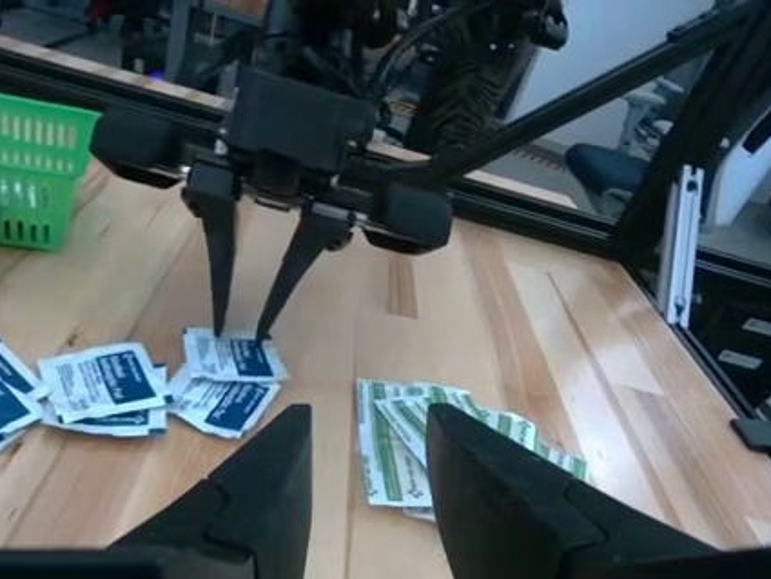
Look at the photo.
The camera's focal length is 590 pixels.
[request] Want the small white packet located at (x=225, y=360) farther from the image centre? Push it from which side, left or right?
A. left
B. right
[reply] B. right
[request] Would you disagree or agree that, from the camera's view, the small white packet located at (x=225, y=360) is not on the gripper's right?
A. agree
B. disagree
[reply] A. agree
